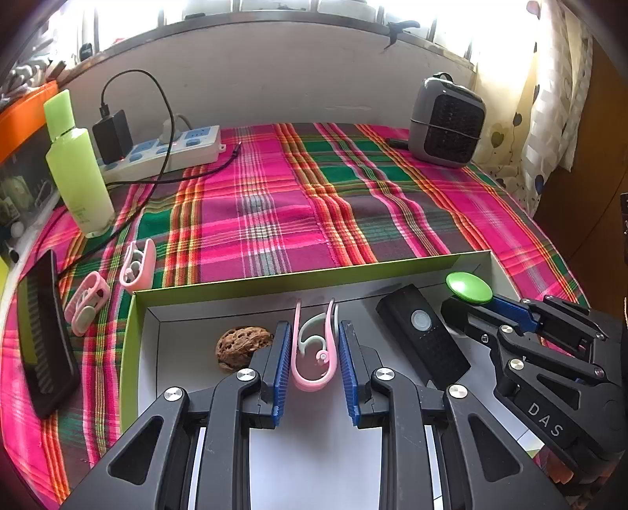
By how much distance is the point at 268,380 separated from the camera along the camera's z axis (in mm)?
75

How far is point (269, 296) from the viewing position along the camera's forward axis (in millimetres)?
129

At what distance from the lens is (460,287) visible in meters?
0.12

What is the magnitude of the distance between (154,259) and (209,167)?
14.3 centimetres

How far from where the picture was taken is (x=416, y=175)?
27.5 cm

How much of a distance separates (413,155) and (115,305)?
0.39m

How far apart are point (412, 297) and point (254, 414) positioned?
0.347 ft

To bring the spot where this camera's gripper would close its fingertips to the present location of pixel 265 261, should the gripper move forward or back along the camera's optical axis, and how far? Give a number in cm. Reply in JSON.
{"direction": "forward", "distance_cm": 3.7}

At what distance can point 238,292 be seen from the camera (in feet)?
0.40

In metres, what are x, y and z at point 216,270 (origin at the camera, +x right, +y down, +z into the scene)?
(-0.068, 0.003, 0.160)

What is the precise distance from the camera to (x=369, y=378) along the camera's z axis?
0.08 metres

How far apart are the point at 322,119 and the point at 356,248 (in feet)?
1.24

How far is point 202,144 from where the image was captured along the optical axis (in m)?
0.24

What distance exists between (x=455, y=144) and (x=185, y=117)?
45.8 cm

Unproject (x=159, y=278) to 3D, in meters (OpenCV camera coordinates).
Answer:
(-0.112, 0.009, 0.150)

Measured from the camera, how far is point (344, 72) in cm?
35.7

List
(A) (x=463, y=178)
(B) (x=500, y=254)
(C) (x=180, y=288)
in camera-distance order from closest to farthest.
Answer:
(C) (x=180, y=288), (B) (x=500, y=254), (A) (x=463, y=178)

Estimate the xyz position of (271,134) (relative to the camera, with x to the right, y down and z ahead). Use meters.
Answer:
(-0.062, -0.195, 0.316)

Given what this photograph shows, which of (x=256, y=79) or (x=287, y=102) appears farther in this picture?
(x=287, y=102)

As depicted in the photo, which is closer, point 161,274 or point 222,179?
point 161,274

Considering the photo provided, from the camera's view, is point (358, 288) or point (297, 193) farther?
point (297, 193)

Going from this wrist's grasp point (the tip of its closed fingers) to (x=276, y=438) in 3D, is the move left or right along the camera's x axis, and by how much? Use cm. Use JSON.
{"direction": "left", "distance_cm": 1.9}

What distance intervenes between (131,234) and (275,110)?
1.177ft

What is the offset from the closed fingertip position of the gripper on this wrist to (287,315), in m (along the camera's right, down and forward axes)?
(-0.016, -0.005, 0.012)

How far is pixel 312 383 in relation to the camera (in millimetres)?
103

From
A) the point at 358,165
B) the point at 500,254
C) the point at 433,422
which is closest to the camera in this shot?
the point at 433,422

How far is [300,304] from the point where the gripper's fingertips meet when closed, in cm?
1.6
